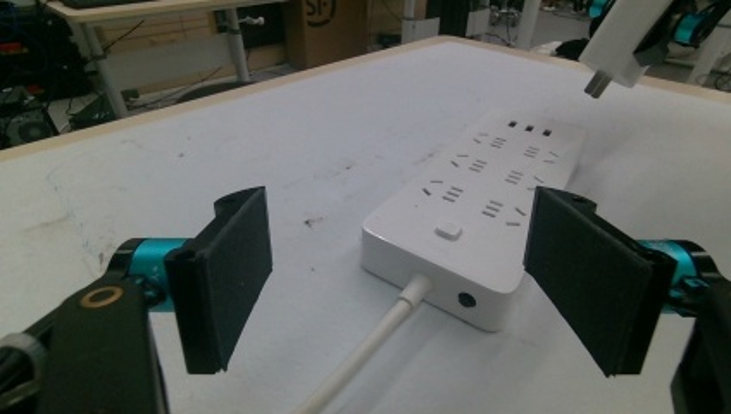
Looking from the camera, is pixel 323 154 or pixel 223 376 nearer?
pixel 223 376

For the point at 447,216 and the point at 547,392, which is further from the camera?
the point at 447,216

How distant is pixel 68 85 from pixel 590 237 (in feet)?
9.145

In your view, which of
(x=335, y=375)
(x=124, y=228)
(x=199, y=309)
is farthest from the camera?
(x=124, y=228)

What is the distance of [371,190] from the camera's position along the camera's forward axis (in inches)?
11.30

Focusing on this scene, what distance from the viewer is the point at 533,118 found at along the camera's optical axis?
12.83 inches

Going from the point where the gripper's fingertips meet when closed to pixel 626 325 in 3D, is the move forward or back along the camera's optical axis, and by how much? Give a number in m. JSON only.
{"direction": "back", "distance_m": 0.042}

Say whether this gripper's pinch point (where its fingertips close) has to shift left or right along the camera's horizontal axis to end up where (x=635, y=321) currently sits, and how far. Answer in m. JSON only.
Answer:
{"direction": "right", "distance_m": 0.041}

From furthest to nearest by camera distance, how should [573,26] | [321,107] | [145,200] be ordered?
[573,26] → [321,107] → [145,200]

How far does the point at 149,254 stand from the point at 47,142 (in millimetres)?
385

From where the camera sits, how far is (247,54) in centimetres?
246.2

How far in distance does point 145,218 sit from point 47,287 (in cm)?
6.8

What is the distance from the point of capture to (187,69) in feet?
5.607

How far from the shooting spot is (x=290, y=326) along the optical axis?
19.0 cm

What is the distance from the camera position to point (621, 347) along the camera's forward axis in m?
0.073

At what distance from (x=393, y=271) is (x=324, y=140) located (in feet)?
0.610

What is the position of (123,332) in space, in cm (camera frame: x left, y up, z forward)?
(3.4, -1.7, 5.2)

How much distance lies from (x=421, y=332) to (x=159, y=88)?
2.418 metres

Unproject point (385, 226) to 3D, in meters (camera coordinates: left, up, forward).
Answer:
(-0.011, -0.011, 0.206)

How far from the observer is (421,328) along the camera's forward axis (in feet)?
0.621

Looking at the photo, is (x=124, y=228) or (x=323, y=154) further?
(x=323, y=154)

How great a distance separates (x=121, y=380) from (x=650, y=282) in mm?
83

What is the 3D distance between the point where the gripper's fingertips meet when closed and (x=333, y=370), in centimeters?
9.2

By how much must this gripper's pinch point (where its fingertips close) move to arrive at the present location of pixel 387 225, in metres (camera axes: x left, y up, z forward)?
(-0.002, -0.002, 0.093)

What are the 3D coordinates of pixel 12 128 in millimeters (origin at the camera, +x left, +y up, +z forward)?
(1129, 251, 1190)

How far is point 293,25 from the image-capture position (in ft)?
8.065

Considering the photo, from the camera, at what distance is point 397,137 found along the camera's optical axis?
1.181ft
